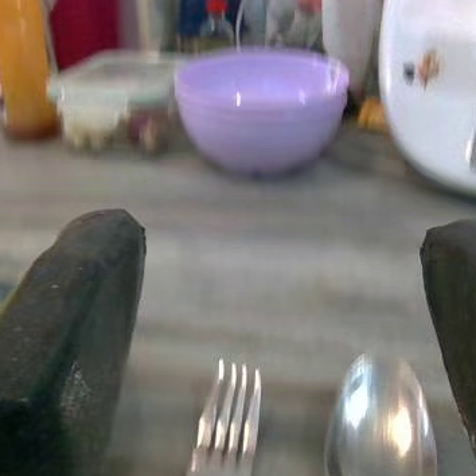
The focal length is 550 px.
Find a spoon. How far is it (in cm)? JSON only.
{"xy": [381, 447], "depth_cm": 19.8}
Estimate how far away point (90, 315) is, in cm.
6.7
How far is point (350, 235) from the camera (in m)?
0.367
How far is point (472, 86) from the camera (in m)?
0.405
